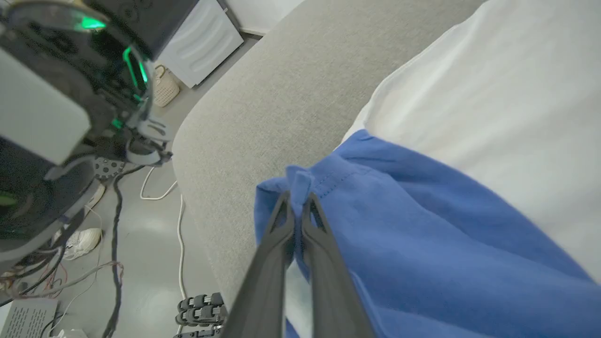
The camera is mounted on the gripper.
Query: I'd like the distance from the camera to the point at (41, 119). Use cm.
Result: 7.1
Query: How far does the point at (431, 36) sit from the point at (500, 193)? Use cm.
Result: 15.7
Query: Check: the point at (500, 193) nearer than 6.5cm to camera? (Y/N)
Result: N
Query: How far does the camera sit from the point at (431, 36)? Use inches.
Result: 8.3
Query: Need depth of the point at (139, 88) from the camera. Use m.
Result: 0.096
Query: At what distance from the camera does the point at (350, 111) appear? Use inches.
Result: 7.7
